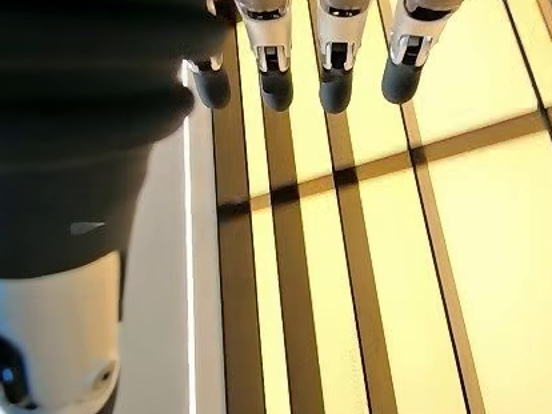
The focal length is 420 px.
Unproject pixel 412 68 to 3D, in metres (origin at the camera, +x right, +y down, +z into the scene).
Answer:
(0.050, -0.050, 0.153)

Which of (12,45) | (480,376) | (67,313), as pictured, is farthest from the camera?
(480,376)

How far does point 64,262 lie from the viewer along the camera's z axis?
0.243 feet

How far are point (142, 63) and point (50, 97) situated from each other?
1.4 centimetres

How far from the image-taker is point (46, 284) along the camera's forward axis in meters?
0.074

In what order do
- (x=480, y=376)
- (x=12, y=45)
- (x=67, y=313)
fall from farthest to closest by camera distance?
(x=480, y=376)
(x=67, y=313)
(x=12, y=45)

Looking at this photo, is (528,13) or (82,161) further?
(528,13)

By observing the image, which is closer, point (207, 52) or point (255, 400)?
point (207, 52)

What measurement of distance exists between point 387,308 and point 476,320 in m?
0.145

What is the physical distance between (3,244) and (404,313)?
29.49 inches

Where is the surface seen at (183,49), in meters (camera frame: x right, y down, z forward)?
(-0.015, -0.025, 0.068)

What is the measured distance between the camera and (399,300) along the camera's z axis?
75.0 cm

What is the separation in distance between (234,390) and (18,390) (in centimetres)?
82.9

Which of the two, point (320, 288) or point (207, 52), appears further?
point (320, 288)

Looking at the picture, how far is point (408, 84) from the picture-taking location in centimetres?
16.2

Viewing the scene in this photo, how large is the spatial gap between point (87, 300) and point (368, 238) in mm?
743

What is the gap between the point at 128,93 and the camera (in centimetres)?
6.6

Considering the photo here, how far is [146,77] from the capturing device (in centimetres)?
6.7

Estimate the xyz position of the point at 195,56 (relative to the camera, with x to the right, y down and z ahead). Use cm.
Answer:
(-1.3, -2.5, 7.0)

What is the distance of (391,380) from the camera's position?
72.9 centimetres

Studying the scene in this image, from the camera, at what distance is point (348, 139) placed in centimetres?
84.0

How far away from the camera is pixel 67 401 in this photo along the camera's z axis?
0.087 meters
